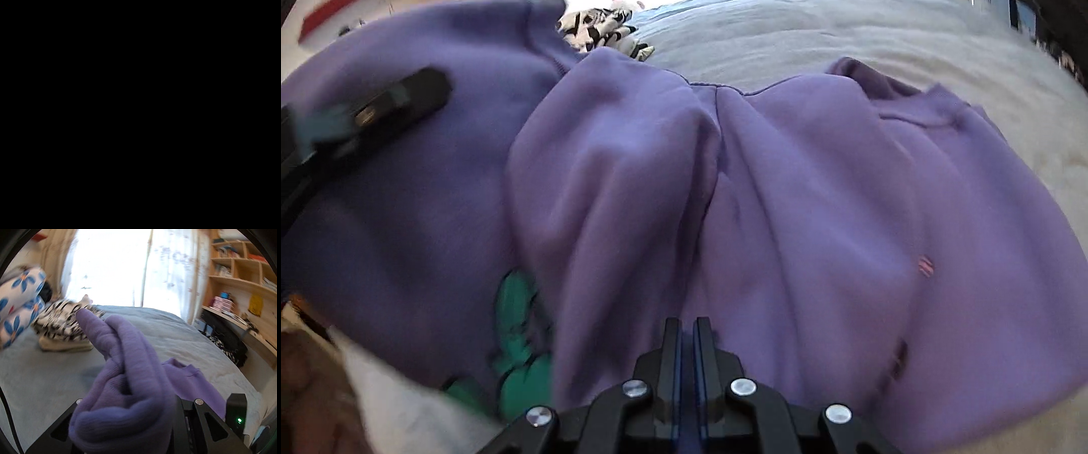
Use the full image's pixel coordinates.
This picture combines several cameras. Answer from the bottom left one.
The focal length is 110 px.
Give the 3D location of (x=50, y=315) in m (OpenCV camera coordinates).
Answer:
(-0.355, -0.124, 0.311)

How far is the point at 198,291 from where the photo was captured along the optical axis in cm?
115.3

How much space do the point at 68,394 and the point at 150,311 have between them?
108.6cm

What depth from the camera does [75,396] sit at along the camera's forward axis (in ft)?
0.685

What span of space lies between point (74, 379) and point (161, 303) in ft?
4.348

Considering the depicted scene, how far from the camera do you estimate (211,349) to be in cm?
62.1

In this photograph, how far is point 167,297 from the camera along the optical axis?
1264 mm

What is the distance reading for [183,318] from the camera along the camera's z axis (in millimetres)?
1311

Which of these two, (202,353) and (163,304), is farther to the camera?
(163,304)

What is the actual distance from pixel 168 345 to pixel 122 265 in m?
1.114

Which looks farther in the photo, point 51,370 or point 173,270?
point 173,270

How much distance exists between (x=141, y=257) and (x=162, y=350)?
1144 millimetres

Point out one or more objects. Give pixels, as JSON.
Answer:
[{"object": "desk", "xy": [244, 323]}, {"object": "bed", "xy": [43, 376]}, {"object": "purple sweatshirt", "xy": [121, 367]}]

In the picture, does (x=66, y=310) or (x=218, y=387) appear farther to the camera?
(x=66, y=310)

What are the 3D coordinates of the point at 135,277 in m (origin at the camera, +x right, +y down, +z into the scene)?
(-0.026, -0.809, 1.068)

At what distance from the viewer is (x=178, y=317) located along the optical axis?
47.36 inches

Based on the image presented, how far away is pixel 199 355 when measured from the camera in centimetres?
52.5

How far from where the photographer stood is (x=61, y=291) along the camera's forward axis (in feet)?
3.081
